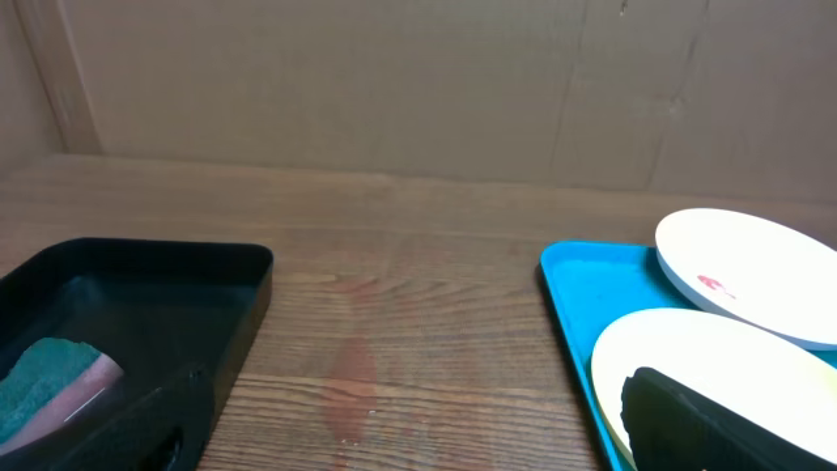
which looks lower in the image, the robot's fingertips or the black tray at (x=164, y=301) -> The robot's fingertips are lower in the image.
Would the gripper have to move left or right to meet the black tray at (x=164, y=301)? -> Left.
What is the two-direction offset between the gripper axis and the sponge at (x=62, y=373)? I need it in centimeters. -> In the tool frame, pointing the fingers straight at the sponge at (x=62, y=373) calls for a shift of 21.6cm left and 11.4cm down.
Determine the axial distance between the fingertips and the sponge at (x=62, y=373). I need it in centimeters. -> Roughly 12.1cm ahead of the tips.
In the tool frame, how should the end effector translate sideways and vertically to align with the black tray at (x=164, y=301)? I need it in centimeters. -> It's 21.3cm left and 13.1cm down in the gripper's frame.
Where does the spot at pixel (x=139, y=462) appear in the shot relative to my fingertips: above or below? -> In the shot, the spot at pixel (x=139, y=462) is below the fingertips.
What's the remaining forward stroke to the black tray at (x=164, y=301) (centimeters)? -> 22.2cm or so.
